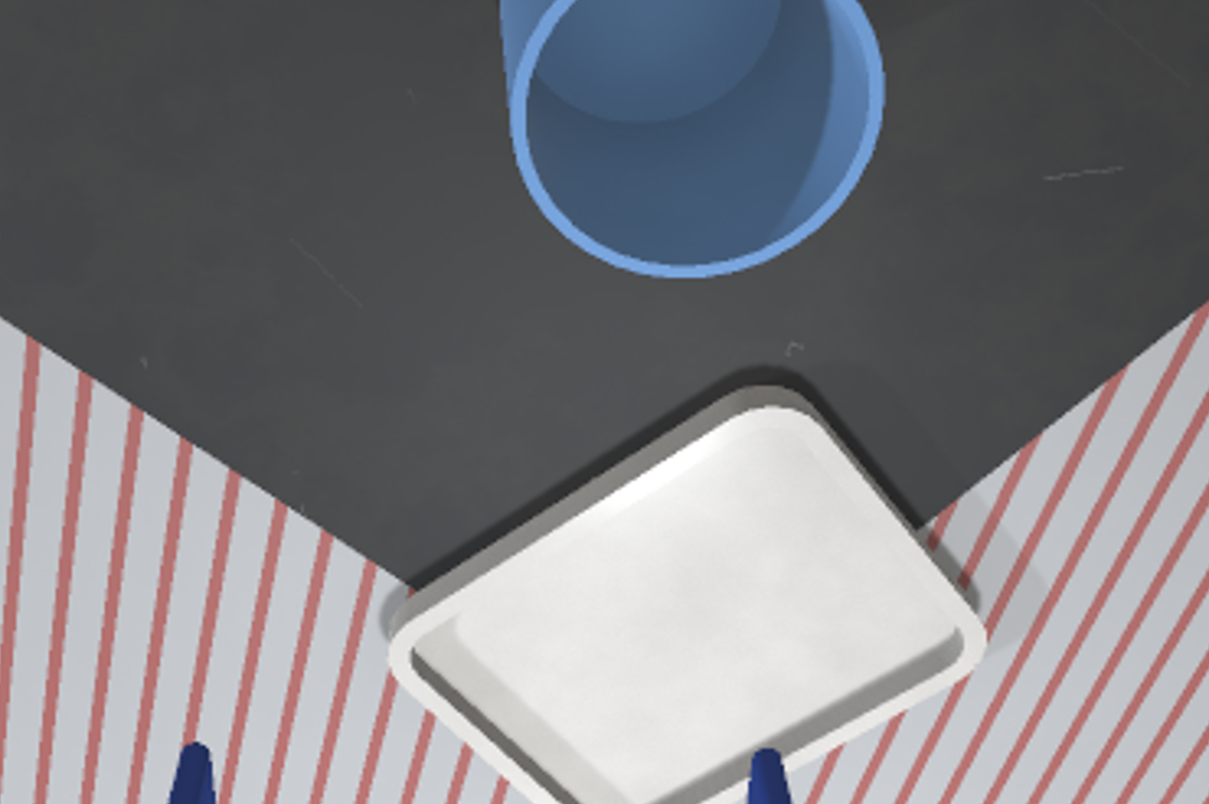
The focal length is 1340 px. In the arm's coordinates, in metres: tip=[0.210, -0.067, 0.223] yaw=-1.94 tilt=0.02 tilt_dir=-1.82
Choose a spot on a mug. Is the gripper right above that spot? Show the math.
Mug: at (678, 50)
Where the gripper would land: (467, 51)
Gap right in the picture ≈ 0.056 m
Gap up in the picture ≈ 0.002 m
Picture right, in the arm's axes = (cos(yaw), sin(yaw)) = (cos(-1.94), sin(-1.94)) = (-0.361, -0.933)
Picture up, in the arm's axes = (-sin(yaw), cos(yaw)) = (0.933, -0.361)
Move = gap right * picture right + gap up * picture up = 0.056 * (-0.361, -0.933) + 0.002 * (0.933, -0.361) = (-0.018, -0.053) m
Target = tip + move = (0.210, -0.067) + (-0.018, -0.053) = (0.192, -0.120) m
Length of the move = sqrt((-0.018)^2 + (-0.053)^2) = 0.056 m
Lined up (within 0.02 m)? 0.056 >= 0.02, so no
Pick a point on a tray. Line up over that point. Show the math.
Tray: at (691, 619)
Where the gripper would land: (467, 51)
Gap right in the picture ≈ 0.077 m
Gap up in the picture ≈ -0.198 m
Picture right, in the arm's axes = (cos(yaw), sin(yaw)) = (cos(-1.94), sin(-1.94)) = (-0.361, -0.933)
Picture up, in the arm's axes = (-sin(yaw), cos(yaw)) = (0.933, -0.361)
Move = gap right * picture right + gap up * picture up = 0.077 * (-0.361, -0.933) + (-0.198) * (0.933, -0.361) = (-0.213, 0.000) m
Target = tip + move = (0.210, -0.067) + (-0.213, 0.000) = (-0.003, -0.067) m
Length of the move = sqrt((-0.213)^2 + 0.000^2) = 0.213 m
Already lined up (within 0.02 m)? 0.213 >= 0.02, so no
